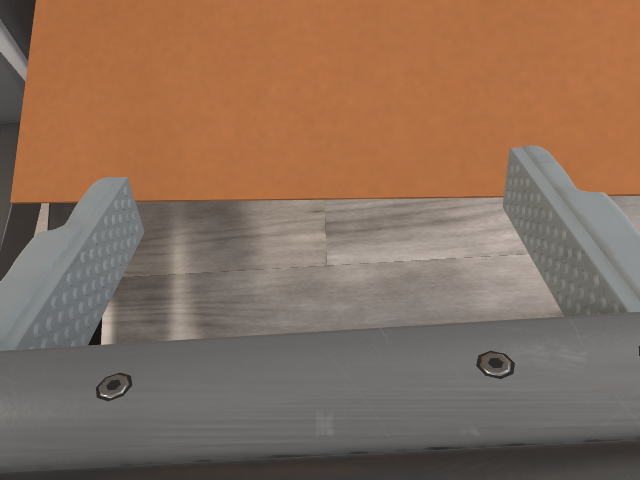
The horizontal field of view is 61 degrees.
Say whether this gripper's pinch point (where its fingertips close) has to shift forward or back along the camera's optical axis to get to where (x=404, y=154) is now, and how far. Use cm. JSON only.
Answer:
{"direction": "forward", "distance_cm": 14.0}

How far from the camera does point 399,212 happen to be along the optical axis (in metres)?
0.767

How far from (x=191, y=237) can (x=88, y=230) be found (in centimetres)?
70.4

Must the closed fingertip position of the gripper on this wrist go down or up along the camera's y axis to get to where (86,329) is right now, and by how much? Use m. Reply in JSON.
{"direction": "down", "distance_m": 0.036}

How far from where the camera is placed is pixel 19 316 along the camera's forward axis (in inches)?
4.27

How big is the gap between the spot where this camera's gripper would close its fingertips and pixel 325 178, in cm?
14.9

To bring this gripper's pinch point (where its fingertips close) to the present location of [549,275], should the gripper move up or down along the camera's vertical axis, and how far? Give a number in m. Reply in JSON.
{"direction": "down", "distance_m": 0.023}

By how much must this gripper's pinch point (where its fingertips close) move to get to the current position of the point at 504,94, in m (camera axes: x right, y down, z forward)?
(0.101, -0.065, 0.134)

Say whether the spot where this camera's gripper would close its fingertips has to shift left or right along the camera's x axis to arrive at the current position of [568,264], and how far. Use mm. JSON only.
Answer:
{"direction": "right", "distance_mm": 55}

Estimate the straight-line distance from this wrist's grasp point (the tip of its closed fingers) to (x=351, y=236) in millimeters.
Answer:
614

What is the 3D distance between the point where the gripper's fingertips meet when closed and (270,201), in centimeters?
65.3

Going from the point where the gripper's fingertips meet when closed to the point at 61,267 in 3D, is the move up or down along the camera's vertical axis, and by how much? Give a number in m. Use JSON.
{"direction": "down", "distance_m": 0.021}

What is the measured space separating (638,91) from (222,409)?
29.6 cm

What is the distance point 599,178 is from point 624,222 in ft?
0.598

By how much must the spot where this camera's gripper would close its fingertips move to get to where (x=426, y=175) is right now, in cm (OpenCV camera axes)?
(5.9, -2.1, 13.5)

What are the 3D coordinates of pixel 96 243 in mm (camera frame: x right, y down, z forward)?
(-56, 1, 136)

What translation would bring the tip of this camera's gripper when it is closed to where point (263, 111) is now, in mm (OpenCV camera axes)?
(-33, -62, 162)

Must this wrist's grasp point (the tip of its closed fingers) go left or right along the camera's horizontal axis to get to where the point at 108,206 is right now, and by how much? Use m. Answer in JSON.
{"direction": "left", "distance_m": 0.056}

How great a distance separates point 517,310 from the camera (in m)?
0.712

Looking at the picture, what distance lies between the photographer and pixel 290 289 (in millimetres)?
779
